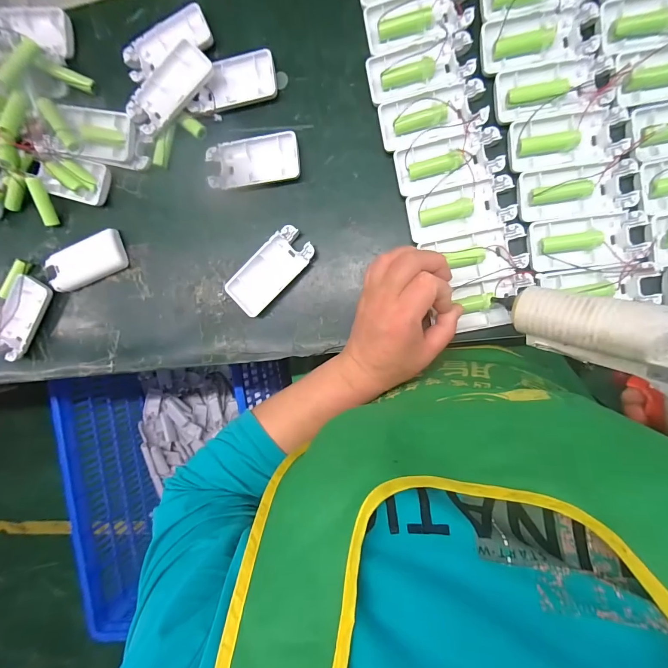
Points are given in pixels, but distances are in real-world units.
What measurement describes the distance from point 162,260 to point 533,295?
361mm

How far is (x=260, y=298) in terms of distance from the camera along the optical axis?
34.8 cm

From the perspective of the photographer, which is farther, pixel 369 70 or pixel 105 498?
pixel 105 498

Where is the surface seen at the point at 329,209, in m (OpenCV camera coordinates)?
(-0.005, -0.126, 0.347)

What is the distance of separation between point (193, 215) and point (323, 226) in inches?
5.62

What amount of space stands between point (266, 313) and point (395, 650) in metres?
0.282

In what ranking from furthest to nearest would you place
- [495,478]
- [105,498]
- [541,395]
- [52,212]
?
1. [105,498]
2. [52,212]
3. [541,395]
4. [495,478]

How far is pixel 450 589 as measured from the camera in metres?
0.163

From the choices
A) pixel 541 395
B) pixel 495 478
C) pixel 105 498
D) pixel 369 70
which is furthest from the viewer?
pixel 105 498

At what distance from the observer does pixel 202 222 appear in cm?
36.9

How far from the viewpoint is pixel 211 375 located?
3.560 feet

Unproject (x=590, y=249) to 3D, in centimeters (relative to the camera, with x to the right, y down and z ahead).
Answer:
(23.1, -7.6, 30.9)

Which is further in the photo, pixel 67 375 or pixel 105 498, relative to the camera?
pixel 105 498

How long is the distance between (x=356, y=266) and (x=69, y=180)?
0.315m

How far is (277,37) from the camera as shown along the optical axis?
0.342 meters

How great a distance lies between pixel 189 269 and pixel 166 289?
33mm

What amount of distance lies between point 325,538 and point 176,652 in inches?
3.63

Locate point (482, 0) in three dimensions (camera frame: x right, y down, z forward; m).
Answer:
(0.134, -0.301, 0.310)

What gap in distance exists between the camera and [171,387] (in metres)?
1.040

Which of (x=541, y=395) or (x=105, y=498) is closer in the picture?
(x=541, y=395)

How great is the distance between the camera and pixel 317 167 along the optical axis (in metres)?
0.345

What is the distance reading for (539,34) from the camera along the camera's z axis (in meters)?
0.301

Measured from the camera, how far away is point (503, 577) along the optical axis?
164 millimetres
